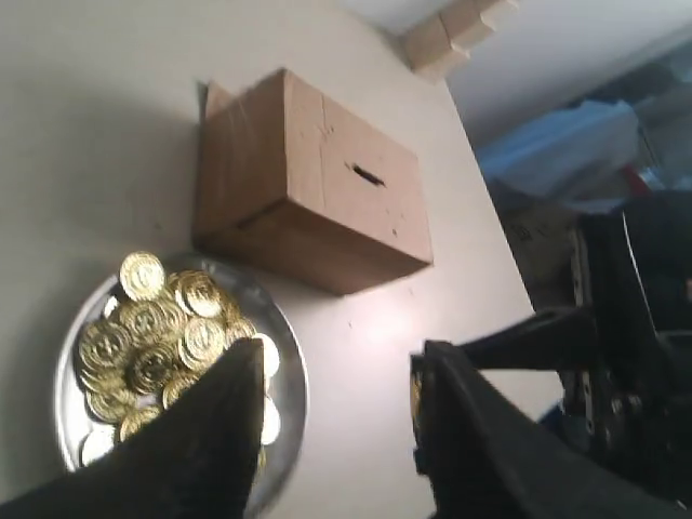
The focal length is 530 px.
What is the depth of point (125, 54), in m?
0.451
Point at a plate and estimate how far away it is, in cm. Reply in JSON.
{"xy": [290, 369], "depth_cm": 44.1}
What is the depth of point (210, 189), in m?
0.431
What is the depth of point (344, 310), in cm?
53.9
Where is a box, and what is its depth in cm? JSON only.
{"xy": [315, 174], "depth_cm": 40.2}
